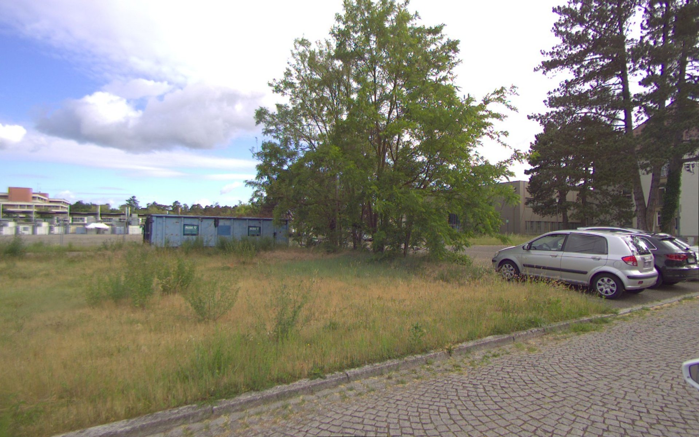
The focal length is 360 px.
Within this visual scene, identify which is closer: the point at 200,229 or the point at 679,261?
the point at 679,261

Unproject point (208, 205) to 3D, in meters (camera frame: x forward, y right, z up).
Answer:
(18.46, -7.39, 0.77)

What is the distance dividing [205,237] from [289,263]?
23.9 feet

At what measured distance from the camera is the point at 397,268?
411 inches

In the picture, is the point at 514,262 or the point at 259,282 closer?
the point at 259,282

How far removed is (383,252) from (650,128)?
20.1 metres

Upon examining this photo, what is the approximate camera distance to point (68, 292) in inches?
300

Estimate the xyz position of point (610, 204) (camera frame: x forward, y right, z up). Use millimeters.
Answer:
(46060, 33198, 2001)

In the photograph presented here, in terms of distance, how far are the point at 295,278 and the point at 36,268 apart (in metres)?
8.12

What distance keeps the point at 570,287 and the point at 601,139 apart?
18.6m

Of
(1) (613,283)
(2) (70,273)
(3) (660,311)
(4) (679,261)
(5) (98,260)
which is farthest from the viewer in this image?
(5) (98,260)

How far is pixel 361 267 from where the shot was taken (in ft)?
34.5

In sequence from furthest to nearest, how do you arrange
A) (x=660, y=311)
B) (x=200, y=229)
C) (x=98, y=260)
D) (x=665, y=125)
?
(x=665, y=125) → (x=200, y=229) → (x=98, y=260) → (x=660, y=311)

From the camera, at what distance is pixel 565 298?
701cm

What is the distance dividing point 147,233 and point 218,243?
303cm

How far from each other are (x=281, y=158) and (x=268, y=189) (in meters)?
1.73

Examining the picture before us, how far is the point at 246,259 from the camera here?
1251 cm

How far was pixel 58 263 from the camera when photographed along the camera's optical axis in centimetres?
1155

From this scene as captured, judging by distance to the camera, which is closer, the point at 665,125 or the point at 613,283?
the point at 613,283

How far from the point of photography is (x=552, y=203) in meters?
49.2

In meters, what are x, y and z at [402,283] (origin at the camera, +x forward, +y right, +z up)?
(9.04, 1.28, -1.50)

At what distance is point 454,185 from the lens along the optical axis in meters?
13.8

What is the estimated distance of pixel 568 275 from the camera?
887cm
